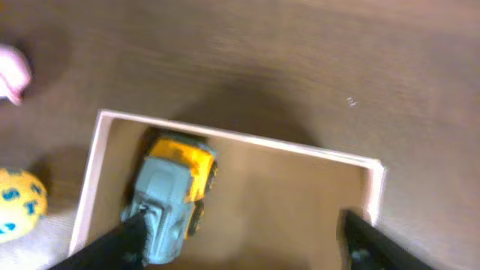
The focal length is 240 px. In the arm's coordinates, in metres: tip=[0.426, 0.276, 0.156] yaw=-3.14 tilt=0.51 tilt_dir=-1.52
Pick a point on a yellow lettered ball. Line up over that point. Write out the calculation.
Yellow lettered ball: at (22, 188)
Spot straight below the gripper: (242, 179)
Offset right in the picture ~ -0.203 m
Offset up in the picture ~ -0.008 m
Picture right, in the arm's axes = (cos(yaw), sin(yaw)) = (cos(-3.14), sin(-3.14)) = (-1.000, -0.002)
Picture up, in the arm's axes = (-sin(yaw), cos(yaw)) = (0.002, -1.000)
Move = offset right * picture right + offset up * picture up = -0.203 * (-1.000, -0.002) + (-0.008) * (0.002, -1.000) = (0.203, 0.008) m
New position = tip + move = (0.426, 0.276) + (0.203, 0.008) = (0.629, 0.284) m
Distance to move = sqrt(0.203**2 + 0.008**2) = 0.203 m
Already lined up (within 0.02 m)? 0.203 >= 0.02, so no
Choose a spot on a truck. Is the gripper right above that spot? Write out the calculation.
Truck: at (177, 173)
Spot straight below the gripper: (242, 179)
Offset right in the picture ~ -0.050 m
Offset up in the picture ~ 0.011 m
Picture right, in the arm's axes = (cos(yaw), sin(yaw)) = (cos(-3.14), sin(-3.14)) = (-1.000, -0.002)
Picture up, in the arm's axes = (-sin(yaw), cos(yaw)) = (0.002, -1.000)
Move = offset right * picture right + offset up * picture up = -0.050 * (-1.000, -0.002) + 0.011 * (0.002, -1.000) = (0.050, -0.011) m
New position = tip + move = (0.426, 0.276) + (0.050, -0.011) = (0.476, 0.265) m
Distance to move = sqrt(0.050**2 + (-0.011)**2) = 0.051 m
Lined up (within 0.02 m)? 0.051 >= 0.02, so no
